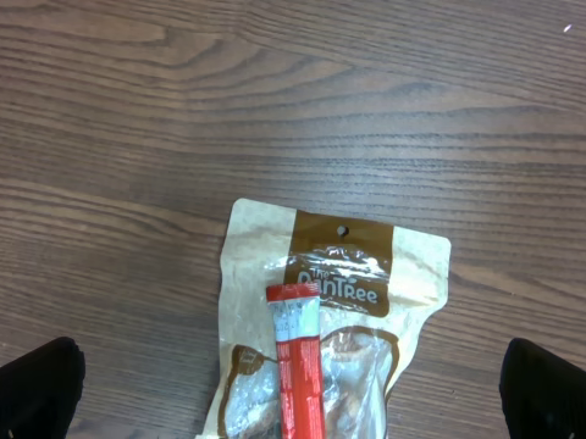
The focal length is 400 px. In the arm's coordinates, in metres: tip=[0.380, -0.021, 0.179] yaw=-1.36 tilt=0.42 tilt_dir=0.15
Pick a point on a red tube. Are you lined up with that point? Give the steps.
Red tube: pixel (294, 299)
Where the gripper would land: (278, 263)
Gap right in the image ≈ 0.010 m
Gap up in the image ≈ -0.022 m
Image right, in the arm's axes = (cos(yaw), sin(yaw)) = (cos(-1.36), sin(-1.36)) = (0.209, -0.978)
Image up, in the arm's axes = (-sin(yaw), cos(yaw)) = (0.978, 0.209)
Move = gap right · image right + gap up · image up = 0.010 · (0.209, -0.978) + (-0.022) · (0.978, 0.209) = (-0.019, -0.014) m
Target = tip + move = (0.380, -0.021) + (-0.019, -0.014) = (0.361, -0.035) m
Length of the move = √((-0.019)² + (-0.014)²) = 0.024 m
Lined up (within 0.02 m)? 0.024 ≥ 0.02, so no
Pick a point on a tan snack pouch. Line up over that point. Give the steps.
Tan snack pouch: pixel (376, 262)
Where the gripper would land: (278, 263)
Gap right in the image ≈ 0.066 m
Gap up in the image ≈ 0.000 m
Image right, in the arm's axes = (cos(yaw), sin(yaw)) = (cos(-1.36), sin(-1.36)) = (0.209, -0.978)
Image up, in the arm's axes = (-sin(yaw), cos(yaw)) = (0.978, 0.209)
Move = gap right · image right + gap up · image up = 0.066 · (0.209, -0.978) + 0.000 · (0.978, 0.209) = (0.014, -0.065) m
Target = tip + move = (0.380, -0.021) + (0.014, -0.065) = (0.394, -0.086) m
Length of the move = √(0.014² + (-0.065)²) = 0.066 m
Lined up to begin with (within 0.02 m)? 0.066 ≥ 0.02, so no
